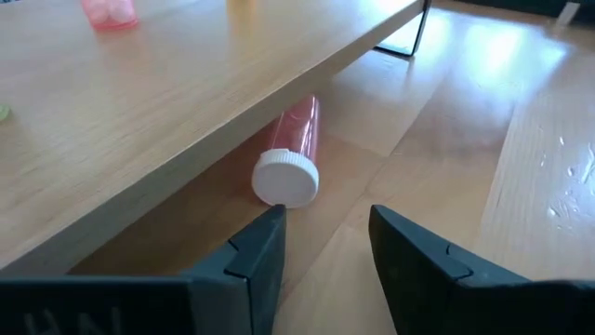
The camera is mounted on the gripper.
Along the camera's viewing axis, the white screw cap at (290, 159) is 12.3 centimetres out.
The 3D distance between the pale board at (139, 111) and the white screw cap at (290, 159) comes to 5.9 centimetres.
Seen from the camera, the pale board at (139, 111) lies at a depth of 10.8 centimetres.
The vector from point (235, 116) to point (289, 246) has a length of 5.7 centimetres.
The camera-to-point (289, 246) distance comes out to 12.6 centimetres.
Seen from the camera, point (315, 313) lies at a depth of 10.5 centimetres.
